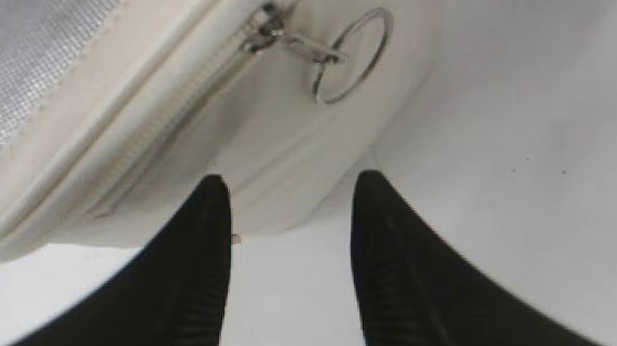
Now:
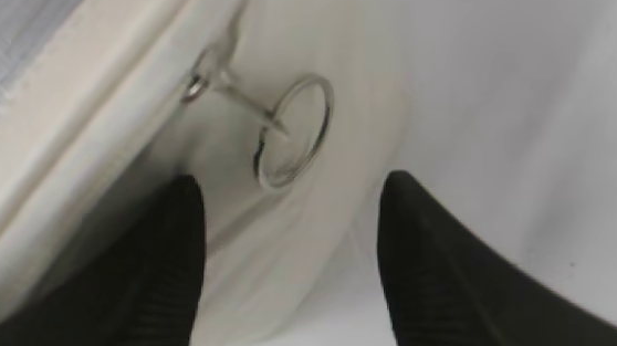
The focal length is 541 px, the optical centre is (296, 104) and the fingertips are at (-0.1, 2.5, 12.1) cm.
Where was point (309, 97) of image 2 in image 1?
[370, 28]
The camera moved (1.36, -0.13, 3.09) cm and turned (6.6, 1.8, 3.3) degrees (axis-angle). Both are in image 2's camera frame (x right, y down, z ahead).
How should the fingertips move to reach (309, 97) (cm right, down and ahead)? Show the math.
Match in image 1: (370, 28)
Lens distortion: small
Without the rotation = (370, 28) rotated by (-6.6, -1.8, -3.3) degrees = (349, 87)
Disparity in x = 349 - 309 = 40 px
Pixels from centre = 349 - 296 = 53 px
Depth = (focal length * move right - pixels from centre * move ahead) / disparity = (541 * 1.36 - 53 * 3.09) / 40 = (735.76 - 163.77) / 40 = 571.99 / 40 = 14.3 cm
Right of the camera = (x - centre x) * depth / focal length = (309 - 296) * 14.3 / 541 = 0.3 cm
Down from the camera = (y - centre y) * depth / focal length = (97 - 104) * 14.3 / 541 = -0.2 cm
Offset = (right, down, depth) - fingertips = (0.3, -0.2, 14.3) - (-0.1, 2.5, 12.1) = (0.4, -2.7, 2.2) cm
Would the fingertips close on that exact spot? no
